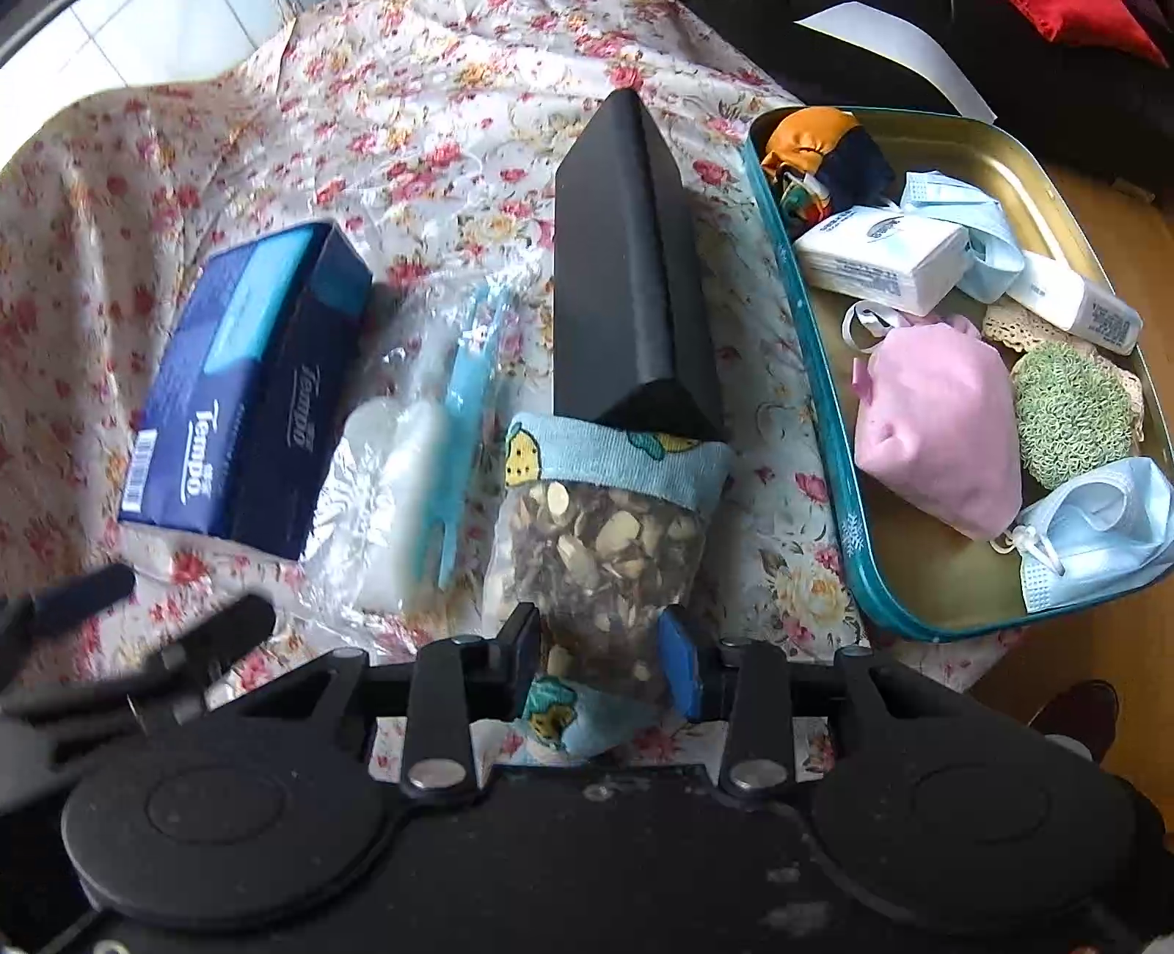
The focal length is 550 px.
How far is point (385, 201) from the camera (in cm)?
27.8
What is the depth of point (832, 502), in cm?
20.1
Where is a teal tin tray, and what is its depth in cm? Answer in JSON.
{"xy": [829, 410], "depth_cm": 19.5}
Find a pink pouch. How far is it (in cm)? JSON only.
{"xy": [938, 434], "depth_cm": 15.4}
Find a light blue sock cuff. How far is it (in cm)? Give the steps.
Position in the image: (618, 456)
Endpoints: (506, 446), (724, 481)
Apparent size = sqrt((724 - 506)^2 + (481 - 446)^2) = 221 px
Physical size ≈ 7.2 cm
Depth = focal length * physical size / apparent size = 550 * 7.2 / 221 = 17.9 cm
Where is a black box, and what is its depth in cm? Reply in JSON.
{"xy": [624, 271], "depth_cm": 16.7}
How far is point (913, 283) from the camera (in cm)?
17.8
